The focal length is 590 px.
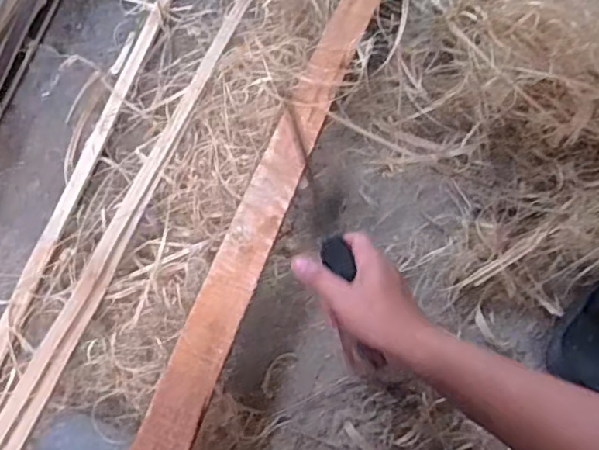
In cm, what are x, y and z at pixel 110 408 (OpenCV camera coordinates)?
(-19.4, 18.7, 60.2)

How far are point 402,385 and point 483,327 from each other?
0.371 feet

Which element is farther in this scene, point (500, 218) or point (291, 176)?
point (500, 218)

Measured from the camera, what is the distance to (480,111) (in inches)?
28.21

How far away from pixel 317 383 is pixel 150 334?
0.612 feet

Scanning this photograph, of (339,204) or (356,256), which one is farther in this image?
(339,204)

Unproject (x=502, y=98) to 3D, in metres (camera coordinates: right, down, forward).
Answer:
(0.236, -0.148, 0.690)

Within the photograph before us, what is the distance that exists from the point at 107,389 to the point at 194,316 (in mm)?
125

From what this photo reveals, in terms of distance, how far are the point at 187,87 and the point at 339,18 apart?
22.2 cm

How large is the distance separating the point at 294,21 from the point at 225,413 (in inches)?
19.45

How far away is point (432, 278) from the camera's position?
0.680 m

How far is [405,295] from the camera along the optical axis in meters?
0.540

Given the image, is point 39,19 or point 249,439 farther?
point 39,19

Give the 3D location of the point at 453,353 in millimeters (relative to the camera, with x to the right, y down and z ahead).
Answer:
(121, 100, 477)

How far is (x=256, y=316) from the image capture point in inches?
25.75

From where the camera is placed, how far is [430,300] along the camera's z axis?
0.674m

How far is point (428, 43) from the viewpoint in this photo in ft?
2.598

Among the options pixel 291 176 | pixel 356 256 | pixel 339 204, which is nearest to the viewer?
pixel 356 256

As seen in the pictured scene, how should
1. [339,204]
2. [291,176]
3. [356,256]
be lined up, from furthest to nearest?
1. [339,204]
2. [291,176]
3. [356,256]

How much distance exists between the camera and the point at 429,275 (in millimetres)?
682

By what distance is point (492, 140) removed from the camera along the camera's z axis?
746mm

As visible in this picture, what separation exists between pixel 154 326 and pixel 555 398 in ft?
1.273

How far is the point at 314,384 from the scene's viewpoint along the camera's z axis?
644 millimetres
